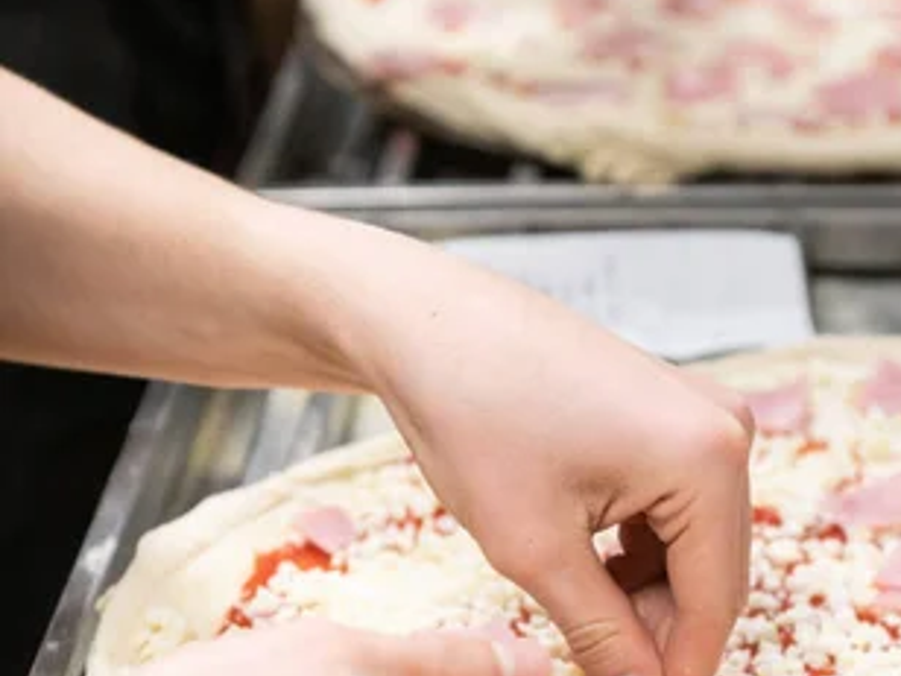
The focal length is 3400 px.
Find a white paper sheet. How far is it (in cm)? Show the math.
Location: (665, 285)
Endpoints: (451, 247), (808, 305)
Size in pixels = √((808 - 451)² + (305 - 247)²) = 362 px
Actual size ≈ 14.5 cm
Depth = focal length · actual size / size in pixels = 3400 · 14.5 / 362 = 136.2 cm
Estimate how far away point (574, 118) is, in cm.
148.1
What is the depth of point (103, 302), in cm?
112.9
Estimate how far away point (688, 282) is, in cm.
136.1
